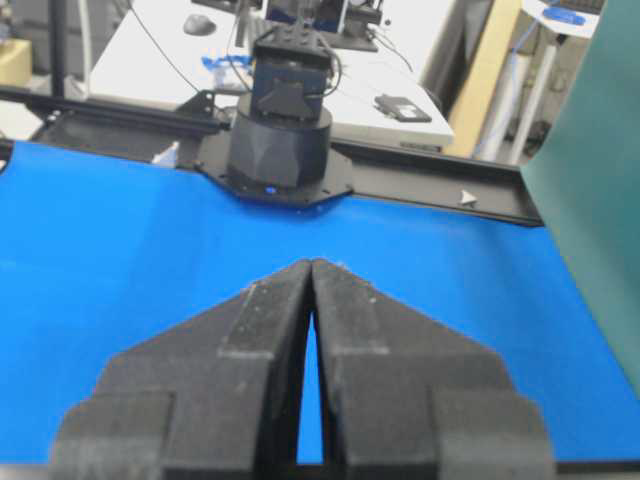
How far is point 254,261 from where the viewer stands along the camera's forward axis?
58.9 centimetres

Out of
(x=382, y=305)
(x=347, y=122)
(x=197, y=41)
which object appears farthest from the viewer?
(x=197, y=41)

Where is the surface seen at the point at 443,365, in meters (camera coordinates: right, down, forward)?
(0.018, 0.016, 0.090)

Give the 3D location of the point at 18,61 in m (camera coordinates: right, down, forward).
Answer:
(-1.226, -0.774, 2.675)

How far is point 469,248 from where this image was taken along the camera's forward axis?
2.237 feet

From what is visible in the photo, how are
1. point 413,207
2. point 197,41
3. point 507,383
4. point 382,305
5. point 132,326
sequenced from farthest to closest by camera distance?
point 197,41, point 413,207, point 132,326, point 382,305, point 507,383

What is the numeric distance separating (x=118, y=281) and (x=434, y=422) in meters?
0.484

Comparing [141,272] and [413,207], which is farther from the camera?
[413,207]

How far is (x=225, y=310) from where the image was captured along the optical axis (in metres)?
0.116

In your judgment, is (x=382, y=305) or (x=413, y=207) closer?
(x=382, y=305)

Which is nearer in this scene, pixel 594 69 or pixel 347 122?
pixel 594 69

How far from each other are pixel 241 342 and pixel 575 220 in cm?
59.5

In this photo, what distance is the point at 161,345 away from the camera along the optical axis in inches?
3.88

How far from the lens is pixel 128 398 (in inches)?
3.19

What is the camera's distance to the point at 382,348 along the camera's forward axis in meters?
0.097

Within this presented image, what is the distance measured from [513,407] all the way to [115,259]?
0.513 meters

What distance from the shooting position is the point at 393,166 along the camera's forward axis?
2.894 feet

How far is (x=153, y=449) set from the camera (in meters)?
0.076

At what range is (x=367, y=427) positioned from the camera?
0.256 ft

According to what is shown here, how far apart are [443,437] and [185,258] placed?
0.514 meters

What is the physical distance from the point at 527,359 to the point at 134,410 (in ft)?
1.636

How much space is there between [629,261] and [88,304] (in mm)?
436

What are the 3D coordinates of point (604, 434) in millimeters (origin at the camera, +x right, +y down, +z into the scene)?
(209, 134, 470)
